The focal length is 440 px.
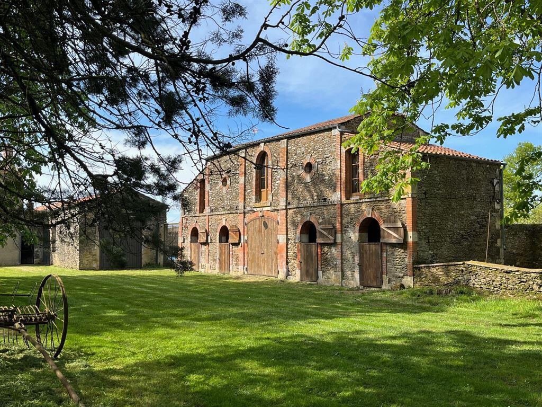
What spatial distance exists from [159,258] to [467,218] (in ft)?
68.0

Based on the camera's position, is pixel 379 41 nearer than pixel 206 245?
Yes

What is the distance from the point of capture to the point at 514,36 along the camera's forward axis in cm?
892

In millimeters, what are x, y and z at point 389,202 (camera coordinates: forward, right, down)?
(15477, 4180, -47)

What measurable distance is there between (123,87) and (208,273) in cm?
2063

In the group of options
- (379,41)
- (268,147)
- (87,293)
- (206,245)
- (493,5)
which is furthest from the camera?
(206,245)

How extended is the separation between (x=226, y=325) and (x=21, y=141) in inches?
206

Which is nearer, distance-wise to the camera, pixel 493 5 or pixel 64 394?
pixel 64 394

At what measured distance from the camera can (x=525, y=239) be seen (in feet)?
61.2

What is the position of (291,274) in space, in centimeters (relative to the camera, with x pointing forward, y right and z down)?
(1947, 90, 313)

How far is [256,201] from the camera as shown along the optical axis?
21.8 metres

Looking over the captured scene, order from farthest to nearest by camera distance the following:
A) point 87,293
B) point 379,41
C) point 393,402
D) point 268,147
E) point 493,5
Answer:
point 268,147
point 87,293
point 379,41
point 493,5
point 393,402

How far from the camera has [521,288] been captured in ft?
39.2

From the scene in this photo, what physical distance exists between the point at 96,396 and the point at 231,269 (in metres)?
18.1

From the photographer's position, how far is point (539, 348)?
24.9 ft

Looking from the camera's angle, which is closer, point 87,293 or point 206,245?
point 87,293

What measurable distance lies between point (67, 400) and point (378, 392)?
140 inches

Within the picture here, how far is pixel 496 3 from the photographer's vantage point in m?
6.23

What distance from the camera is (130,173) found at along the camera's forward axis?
5.11m

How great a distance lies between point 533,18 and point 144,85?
7721 mm

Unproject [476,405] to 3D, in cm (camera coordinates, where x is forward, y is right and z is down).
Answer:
(497, 232, 228)

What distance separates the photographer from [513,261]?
18.3 meters

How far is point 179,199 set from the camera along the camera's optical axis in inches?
214
